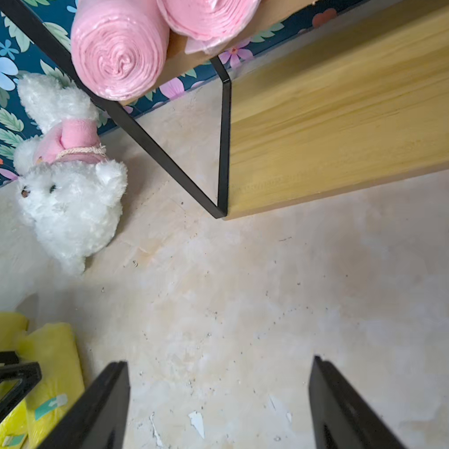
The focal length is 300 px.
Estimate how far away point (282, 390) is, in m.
0.22
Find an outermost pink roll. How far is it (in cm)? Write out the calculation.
Pixel: (120, 29)
Edges: (72, 23), (166, 23)
Size in the image = 166 − 72 = 94 px
Real size ≈ 4.3 cm
Distance from the camera = focal length × real size / size in the image = 300 × 4.3 / 94 = 13.7 cm
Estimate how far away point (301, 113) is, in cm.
31.9
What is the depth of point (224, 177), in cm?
33.5
